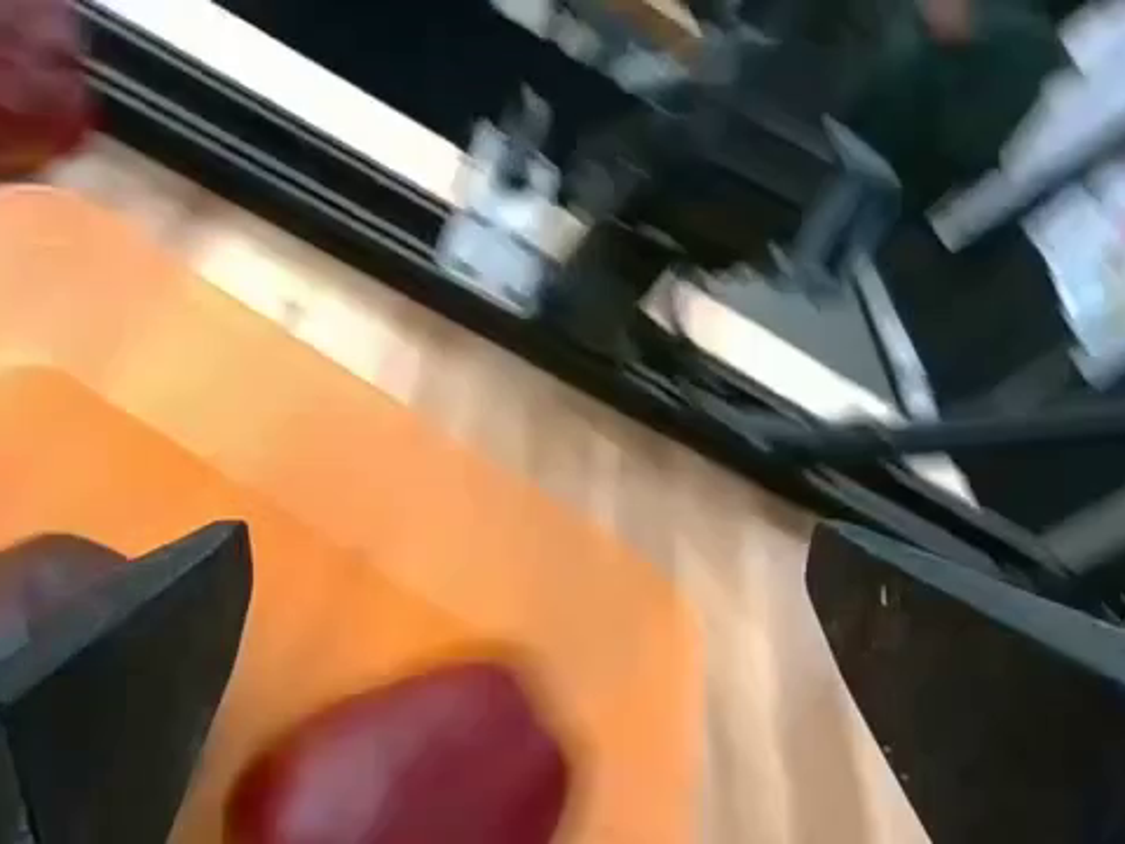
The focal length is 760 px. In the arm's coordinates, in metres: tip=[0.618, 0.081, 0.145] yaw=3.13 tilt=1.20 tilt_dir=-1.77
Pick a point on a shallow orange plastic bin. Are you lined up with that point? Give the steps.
Shallow orange plastic bin: pixel (8, 385)
Spot straight below the gripper: below the picture
Offset right in the picture ~ -0.116 m
Offset up in the picture ~ 0.127 m
Picture right, in the arm's axes = (cos(yaw), sin(yaw)) = (cos(3.13), sin(3.13)) = (-1.000, 0.012)
Picture up, in the arm's axes = (-sin(yaw), cos(yaw)) = (-0.012, -1.000)
Move = offset right * picture right + offset up * picture up = -0.116 * (-1.000, 0.012) + 0.127 * (-0.012, -1.000) = (0.114, -0.128) m
Target = tip + move = (0.618, 0.081) + (0.114, -0.128) = (0.732, -0.047) m
Length of the move = sqrt(0.114**2 + (-0.128)**2) = 0.171 m
Lined up (within 0.02 m)? 0.171 >= 0.02, so no
